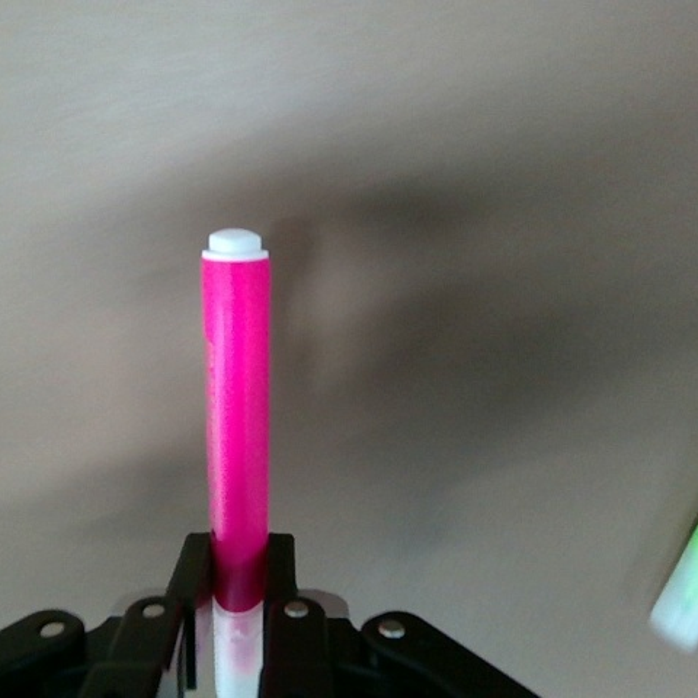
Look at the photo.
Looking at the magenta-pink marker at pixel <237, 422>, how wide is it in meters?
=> 0.014
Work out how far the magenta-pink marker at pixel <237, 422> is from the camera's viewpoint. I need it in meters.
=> 0.128
